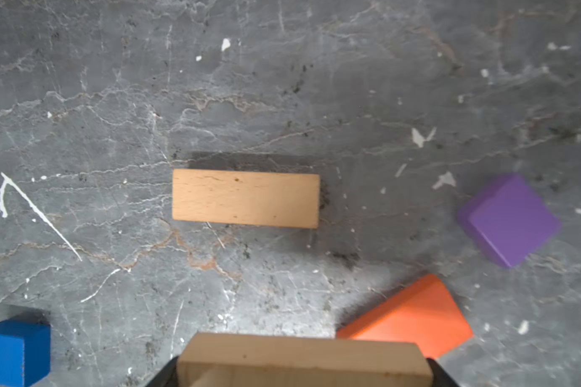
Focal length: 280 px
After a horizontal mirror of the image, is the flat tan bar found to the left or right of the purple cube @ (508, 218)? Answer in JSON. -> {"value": "right"}
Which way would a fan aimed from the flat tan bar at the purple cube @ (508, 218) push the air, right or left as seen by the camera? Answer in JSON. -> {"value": "right"}
